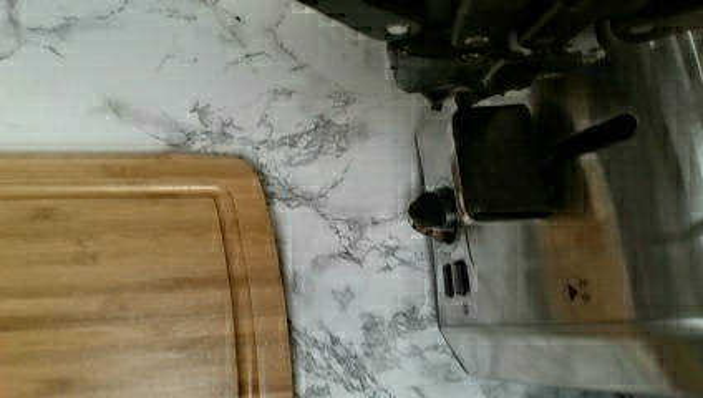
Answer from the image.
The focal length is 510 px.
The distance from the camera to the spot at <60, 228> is 9.8 inches.
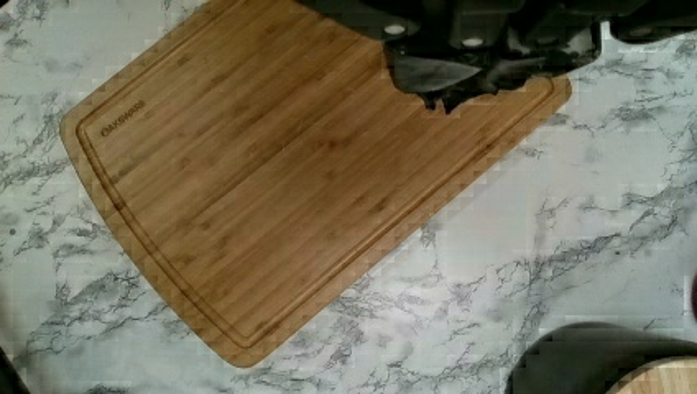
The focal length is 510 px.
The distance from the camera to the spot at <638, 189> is 18.4 inches.
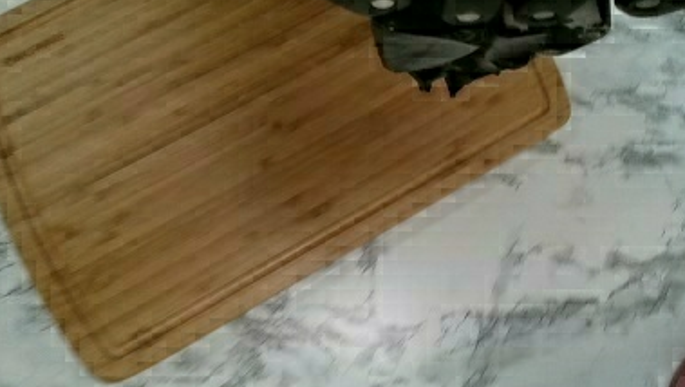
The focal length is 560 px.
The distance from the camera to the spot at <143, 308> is 15.8 inches.
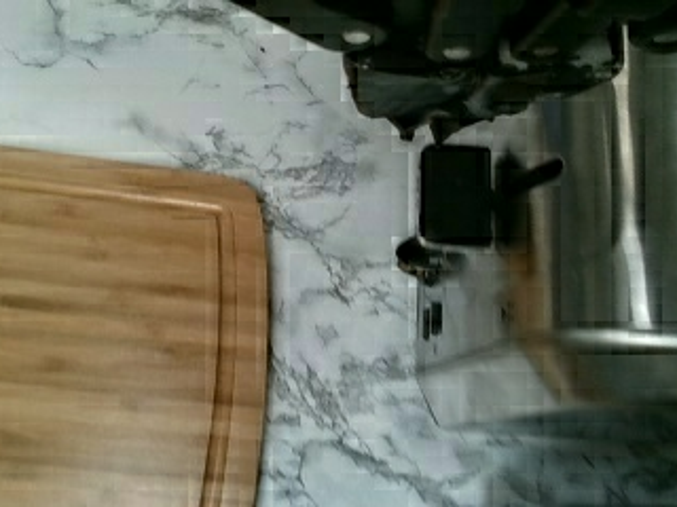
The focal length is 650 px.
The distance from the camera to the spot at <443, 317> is 11.7 inches.
